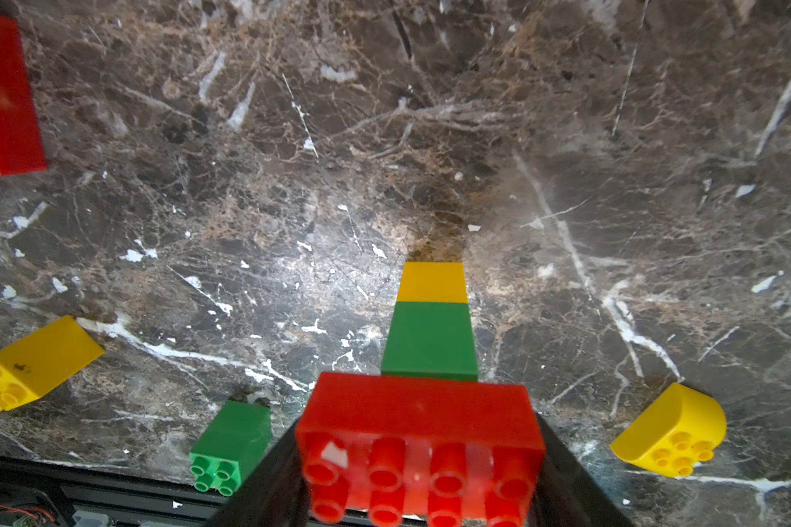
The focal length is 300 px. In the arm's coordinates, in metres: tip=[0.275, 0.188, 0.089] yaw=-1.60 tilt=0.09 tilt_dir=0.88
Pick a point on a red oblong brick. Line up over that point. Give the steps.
Red oblong brick: pixel (420, 438)
Going straight down, the gripper lands at: (420, 430)
Offset right in the picture ≈ 0.001 m
Offset up in the picture ≈ 0.017 m, after correcting for the viewing angle (in raw pixels, the point is below the landing spot)
Picture right, in the arm's axes = (cos(yaw), sin(yaw)) = (cos(-1.60), sin(-1.60)) = (-0.029, -1.000)
Picture up, in the arm's axes = (-sin(yaw), cos(yaw)) = (1.000, -0.029)
Move = offset right × picture right + offset up × picture up = 0.001 × (-0.029, -1.000) + 0.017 × (1.000, -0.029) = (0.017, -0.001) m
Target = tip + move = (0.275, 0.188) + (0.017, -0.001) = (0.292, 0.187) m
Length of the move = √(0.017² + (-0.001)²) = 0.017 m
Lined up before moving (within 0.02 m)? 0.017 < 0.02, so yes
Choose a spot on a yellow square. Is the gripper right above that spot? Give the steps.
Yellow square: pixel (431, 280)
Going straight down, the gripper lands at: (420, 430)
Offset right in the picture ≈ 0.000 m
Offset up in the picture ≈ 0.020 m
Picture right, in the arm's axes = (cos(yaw), sin(yaw)) = (cos(-1.60), sin(-1.60)) = (-0.029, -1.000)
Picture up, in the arm's axes = (-sin(yaw), cos(yaw)) = (1.000, -0.029)
Move = offset right × picture right + offset up × picture up = 0.000 × (-0.029, -1.000) + 0.020 × (1.000, -0.029) = (0.020, -0.001) m
Target = tip + move = (0.275, 0.188) + (0.020, -0.001) = (0.295, 0.187) m
Length of the move = √(0.020² + (-0.001)²) = 0.02002 m
Lined up (within 0.02 m)? 0.02002 ≥ 0.02, so no
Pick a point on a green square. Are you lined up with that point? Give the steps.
Green square: pixel (429, 340)
Going straight down, the gripper lands at: (420, 430)
Offset right in the picture ≈ 0.002 m
Offset up in the picture ≈ 0.017 m
Picture right, in the arm's axes = (cos(yaw), sin(yaw)) = (cos(-1.60), sin(-1.60)) = (-0.029, -1.000)
Picture up, in the arm's axes = (-sin(yaw), cos(yaw)) = (1.000, -0.029)
Move = offset right × picture right + offset up × picture up = 0.002 × (-0.029, -1.000) + 0.017 × (1.000, -0.029) = (0.017, -0.002) m
Target = tip + move = (0.275, 0.188) + (0.017, -0.002) = (0.292, 0.186) m
Length of the move = √(0.017² + (-0.002)²) = 0.017 m
Lined up (within 0.02 m)? 0.017 < 0.02, so yes
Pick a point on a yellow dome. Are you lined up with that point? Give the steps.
Yellow dome: pixel (671, 433)
Going straight down, the gripper lands at: (420, 430)
Offset right in the picture ≈ 0.146 m
Offset up in the picture ≈ -0.073 m
Picture right, in the arm's axes = (cos(yaw), sin(yaw)) = (cos(-1.60), sin(-1.60)) = (-0.029, -1.000)
Picture up, in the arm's axes = (-sin(yaw), cos(yaw)) = (1.000, -0.029)
Move = offset right × picture right + offset up × picture up = 0.146 × (-0.029, -1.000) + (-0.073) × (1.000, -0.029) = (-0.077, -0.144) m
Target = tip + move = (0.275, 0.188) + (-0.077, -0.144) = (0.198, 0.044) m
Length of the move = √((-0.077)² + (-0.144)²) = 0.163 m
Lined up (within 0.02 m)? 0.163 ≥ 0.02, so no
